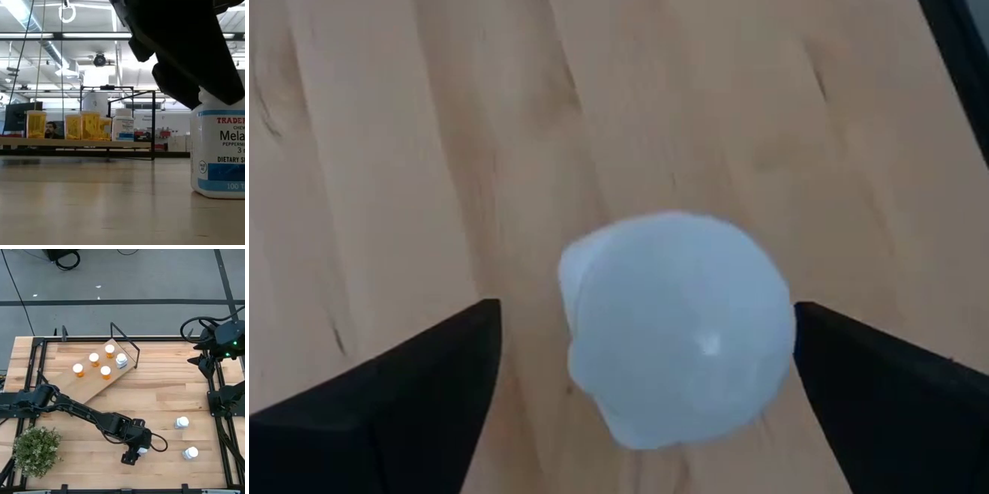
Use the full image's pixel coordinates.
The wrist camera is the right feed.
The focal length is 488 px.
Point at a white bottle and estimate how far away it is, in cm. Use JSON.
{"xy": [677, 326], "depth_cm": 8.6}
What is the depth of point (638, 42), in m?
0.184
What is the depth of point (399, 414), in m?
0.062
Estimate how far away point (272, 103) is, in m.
0.166
